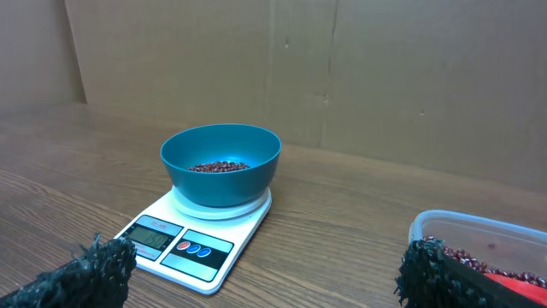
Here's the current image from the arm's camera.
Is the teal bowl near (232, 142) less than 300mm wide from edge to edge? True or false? true
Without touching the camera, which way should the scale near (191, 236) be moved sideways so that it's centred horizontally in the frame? right
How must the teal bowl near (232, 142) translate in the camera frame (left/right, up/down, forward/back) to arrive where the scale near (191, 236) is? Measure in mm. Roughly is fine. left 34mm, down 121mm, back 130mm
